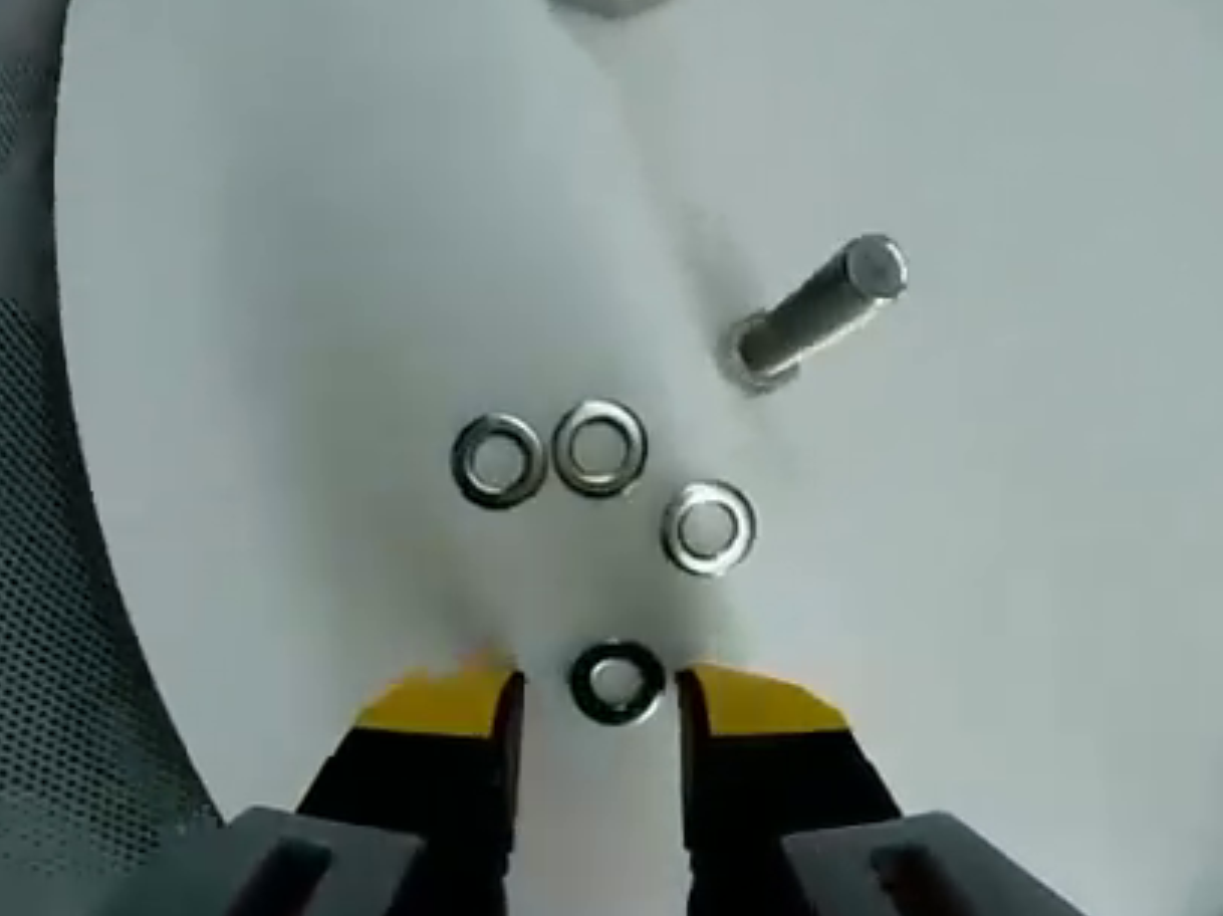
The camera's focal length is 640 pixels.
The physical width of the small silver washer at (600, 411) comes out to 1.9 centimetres.
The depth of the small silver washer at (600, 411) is 13.0 centimetres.
